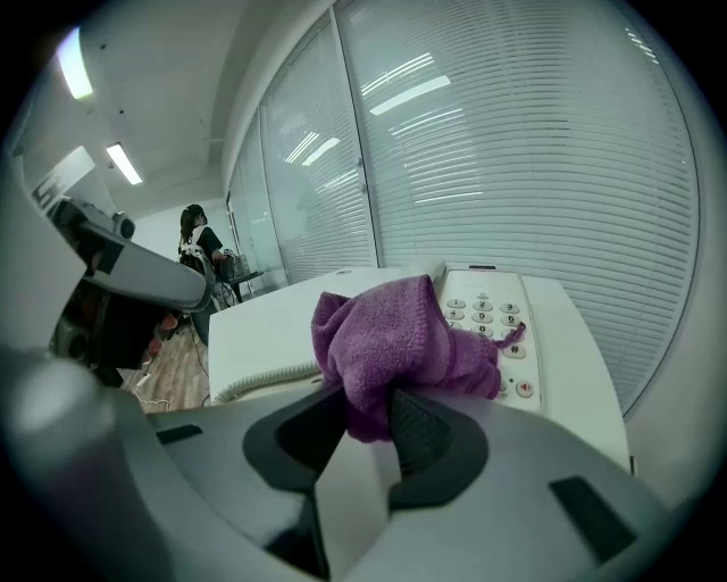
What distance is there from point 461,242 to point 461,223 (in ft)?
0.194

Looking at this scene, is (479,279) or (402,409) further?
(479,279)

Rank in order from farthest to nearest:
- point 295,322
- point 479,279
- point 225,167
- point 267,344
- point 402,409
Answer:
1. point 225,167
2. point 295,322
3. point 267,344
4. point 479,279
5. point 402,409

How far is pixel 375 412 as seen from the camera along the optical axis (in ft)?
0.305

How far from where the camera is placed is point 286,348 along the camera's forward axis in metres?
0.245

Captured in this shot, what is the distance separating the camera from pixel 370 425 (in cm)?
9.4

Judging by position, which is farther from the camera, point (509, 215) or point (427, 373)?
point (509, 215)

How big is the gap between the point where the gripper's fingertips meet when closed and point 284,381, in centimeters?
11.8

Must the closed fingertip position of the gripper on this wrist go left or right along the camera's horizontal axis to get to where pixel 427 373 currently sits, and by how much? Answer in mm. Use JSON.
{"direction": "right", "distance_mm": 44}

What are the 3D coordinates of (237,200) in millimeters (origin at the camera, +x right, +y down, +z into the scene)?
(-2017, -1469, 2148)

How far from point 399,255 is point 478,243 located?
0.295m

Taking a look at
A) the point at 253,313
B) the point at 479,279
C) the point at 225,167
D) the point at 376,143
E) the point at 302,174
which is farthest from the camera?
the point at 225,167

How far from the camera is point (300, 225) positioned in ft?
3.458

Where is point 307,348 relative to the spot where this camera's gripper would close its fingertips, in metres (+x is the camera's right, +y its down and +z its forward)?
(-0.079, 0.028, 0.133)

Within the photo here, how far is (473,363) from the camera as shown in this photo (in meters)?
0.098

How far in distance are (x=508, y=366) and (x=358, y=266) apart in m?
0.736

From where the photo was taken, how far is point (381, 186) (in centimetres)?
59.5

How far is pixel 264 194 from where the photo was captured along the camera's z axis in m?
1.322

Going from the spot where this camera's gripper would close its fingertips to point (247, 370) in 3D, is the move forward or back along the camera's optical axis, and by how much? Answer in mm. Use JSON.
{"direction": "forward", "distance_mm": 95}

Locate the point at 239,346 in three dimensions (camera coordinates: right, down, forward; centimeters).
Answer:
(-22.9, 9.5, 26.2)

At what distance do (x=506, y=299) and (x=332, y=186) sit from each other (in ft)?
2.747

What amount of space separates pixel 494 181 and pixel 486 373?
0.511 metres

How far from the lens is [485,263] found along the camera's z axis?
449 mm

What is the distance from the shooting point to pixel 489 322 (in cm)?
15.2

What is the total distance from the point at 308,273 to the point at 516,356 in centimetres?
122.7

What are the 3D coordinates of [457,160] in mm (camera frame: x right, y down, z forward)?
(267, -387, 391)

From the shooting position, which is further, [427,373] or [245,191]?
[245,191]
